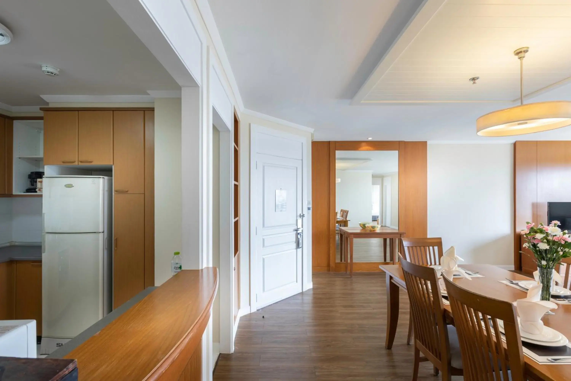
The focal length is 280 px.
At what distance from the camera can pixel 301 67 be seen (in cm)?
229

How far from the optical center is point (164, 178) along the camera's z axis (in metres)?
2.49

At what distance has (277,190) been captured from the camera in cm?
380

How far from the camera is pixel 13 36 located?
1.67 metres

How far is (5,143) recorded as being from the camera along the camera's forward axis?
2914mm

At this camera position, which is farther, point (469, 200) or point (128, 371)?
point (469, 200)

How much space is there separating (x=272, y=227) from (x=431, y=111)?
251cm

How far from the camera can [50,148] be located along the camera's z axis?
2.60m

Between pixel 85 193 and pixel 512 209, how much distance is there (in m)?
6.77

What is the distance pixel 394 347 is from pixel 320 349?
0.72 metres

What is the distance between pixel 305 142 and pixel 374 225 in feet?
6.98

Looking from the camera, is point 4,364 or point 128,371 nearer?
point 4,364

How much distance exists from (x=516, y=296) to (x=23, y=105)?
4.73 m

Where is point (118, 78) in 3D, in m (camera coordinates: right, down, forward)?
(-1.37, -0.92, 2.26)

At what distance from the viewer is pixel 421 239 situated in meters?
2.95

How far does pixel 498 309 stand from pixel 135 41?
7.78 feet

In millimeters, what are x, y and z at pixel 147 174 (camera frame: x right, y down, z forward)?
(-1305, -151, 2621)

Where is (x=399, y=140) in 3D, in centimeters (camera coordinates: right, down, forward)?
(217, -96, 528)

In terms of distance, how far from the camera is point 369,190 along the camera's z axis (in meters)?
5.23

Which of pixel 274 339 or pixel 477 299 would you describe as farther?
pixel 274 339

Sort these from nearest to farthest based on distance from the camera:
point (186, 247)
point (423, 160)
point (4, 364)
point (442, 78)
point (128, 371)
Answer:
point (4, 364)
point (128, 371)
point (186, 247)
point (442, 78)
point (423, 160)

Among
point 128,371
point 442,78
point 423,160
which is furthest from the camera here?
point 423,160

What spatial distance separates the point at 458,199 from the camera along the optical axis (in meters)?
5.37
